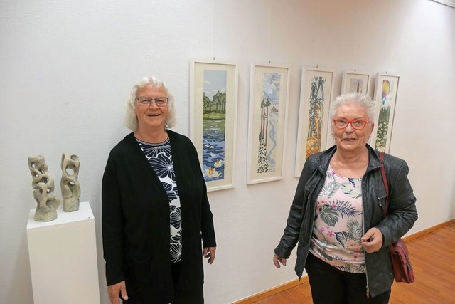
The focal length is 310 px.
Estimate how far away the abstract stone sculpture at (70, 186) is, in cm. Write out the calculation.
Edges: (70, 153), (70, 212)
Actual size ≈ 28.8 cm
Size in the image = 212 - 153 = 59 px
Depth = focal length × actual size / size in the image = 310 × 28.8 / 59 = 151.3 cm
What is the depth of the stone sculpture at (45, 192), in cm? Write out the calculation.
Edges: (40, 155), (47, 221)
Actual size ≈ 30.5 cm
Size in the image = √((47 - 40)² + (221 - 155)²) = 66 px
Depth = focal length × actual size / size in the image = 310 × 30.5 / 66 = 143.3 cm
